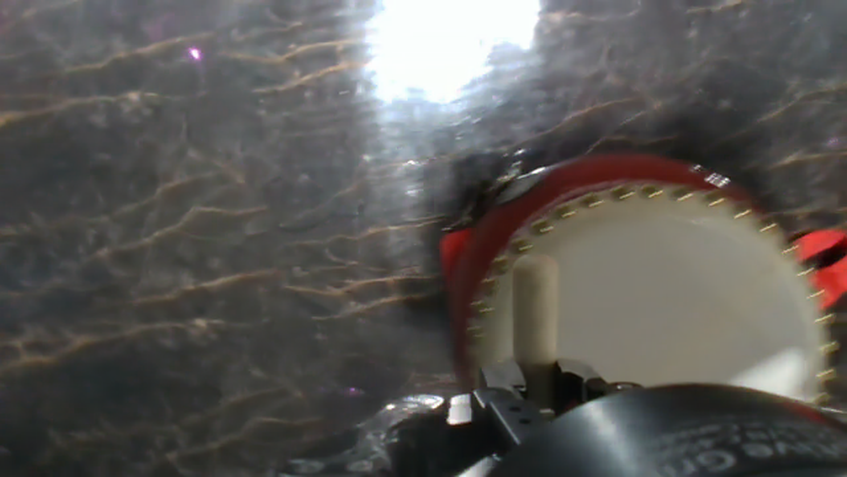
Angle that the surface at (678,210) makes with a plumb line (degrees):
73
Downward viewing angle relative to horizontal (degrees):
77
